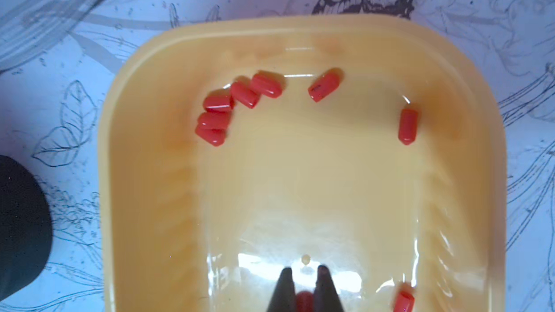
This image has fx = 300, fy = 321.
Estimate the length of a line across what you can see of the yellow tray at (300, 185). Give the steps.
Real size ≈ 16.4 cm
Opposite edges: (100, 201), (505, 201)
Size in pixels = 505 - 100 = 405 px
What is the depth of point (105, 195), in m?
0.133
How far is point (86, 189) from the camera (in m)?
0.213
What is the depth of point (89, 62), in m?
0.206
